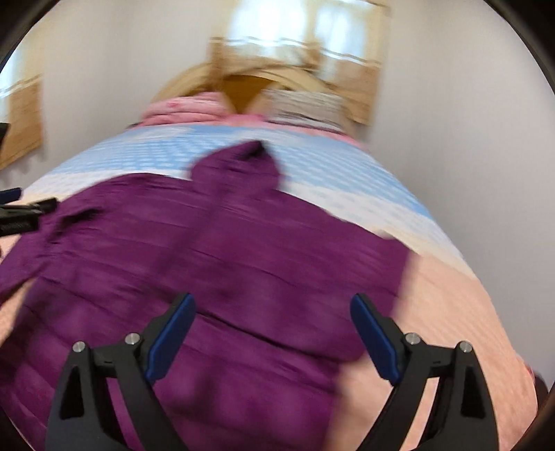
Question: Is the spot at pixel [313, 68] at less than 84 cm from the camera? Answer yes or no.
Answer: No

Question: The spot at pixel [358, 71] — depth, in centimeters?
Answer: The depth is 123.0 cm.

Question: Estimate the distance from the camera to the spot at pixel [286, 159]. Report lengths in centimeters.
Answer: I'd estimate 66.0 cm.

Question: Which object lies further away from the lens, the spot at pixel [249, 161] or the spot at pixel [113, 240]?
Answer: Farther: the spot at pixel [249, 161]

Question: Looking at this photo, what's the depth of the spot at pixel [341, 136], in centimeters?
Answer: About 124.4 cm from the camera.

